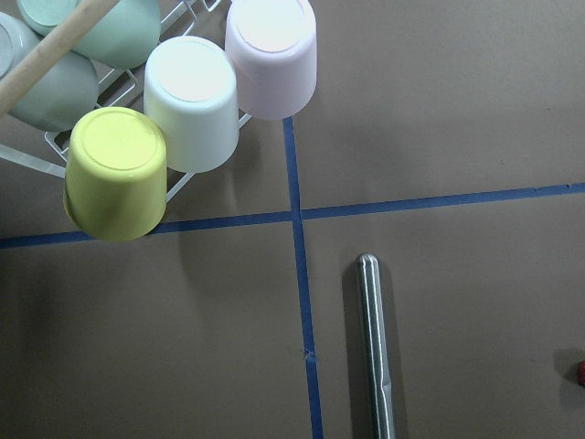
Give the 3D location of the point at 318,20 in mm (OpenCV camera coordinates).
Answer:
(26, -204, 430)

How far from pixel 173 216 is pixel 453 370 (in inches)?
11.98

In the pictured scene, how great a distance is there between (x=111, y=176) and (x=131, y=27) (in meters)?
0.136

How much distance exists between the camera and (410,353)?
39.9cm

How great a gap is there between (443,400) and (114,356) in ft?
1.023

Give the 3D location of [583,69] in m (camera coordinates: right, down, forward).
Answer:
(0.289, -0.152, 0.420)

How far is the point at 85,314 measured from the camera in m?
0.408

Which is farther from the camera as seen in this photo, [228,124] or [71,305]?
[71,305]

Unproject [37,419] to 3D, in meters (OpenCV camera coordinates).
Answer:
(-0.241, 0.187, 0.400)

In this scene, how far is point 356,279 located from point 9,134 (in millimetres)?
373

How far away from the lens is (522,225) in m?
0.408

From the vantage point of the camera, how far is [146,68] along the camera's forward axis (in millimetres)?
271

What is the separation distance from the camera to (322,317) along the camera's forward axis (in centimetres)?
40.4

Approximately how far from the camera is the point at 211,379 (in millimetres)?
400

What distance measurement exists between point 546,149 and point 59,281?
0.490 meters

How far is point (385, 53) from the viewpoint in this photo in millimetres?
425

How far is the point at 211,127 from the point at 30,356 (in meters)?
0.299

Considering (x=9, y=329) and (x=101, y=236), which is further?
(x=9, y=329)

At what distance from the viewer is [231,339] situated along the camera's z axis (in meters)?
0.403

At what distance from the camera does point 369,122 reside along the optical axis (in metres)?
0.420
